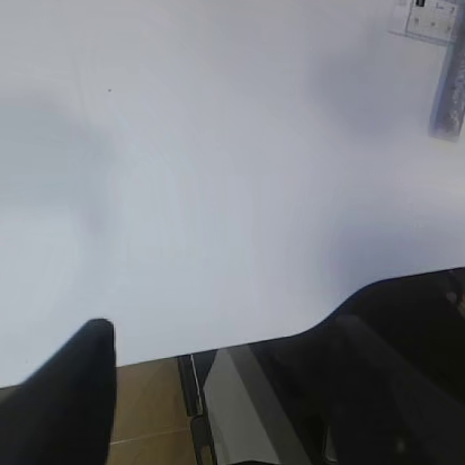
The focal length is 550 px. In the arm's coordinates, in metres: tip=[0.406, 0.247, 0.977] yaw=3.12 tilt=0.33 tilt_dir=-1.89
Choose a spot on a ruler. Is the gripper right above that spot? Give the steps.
Ruler: at (426, 9)
Spot straight below the gripper: (182, 244)
Gap right in the picture ≈ 0.145 m
Gap up in the picture ≈ 0.141 m
Picture right, in the arm's axes = (cos(yaw), sin(yaw)) = (cos(3.12), sin(3.12)) = (-1.000, 0.022)
Picture up, in the arm's axes = (-sin(yaw), cos(yaw)) = (-0.022, -1.000)
Move = gap right · picture right + gap up · picture up = 0.145 · (-1.000, 0.022) + 0.141 · (-0.022, -1.000) = (-0.148, -0.138) m
Target = tip + move = (0.406, 0.247) + (-0.148, -0.138) = (0.258, 0.109) m
Length of the move = √((-0.148)² + (-0.138)²) = 0.202 m
Lined up (within 0.02 m)? 0.202 ≥ 0.02, so no
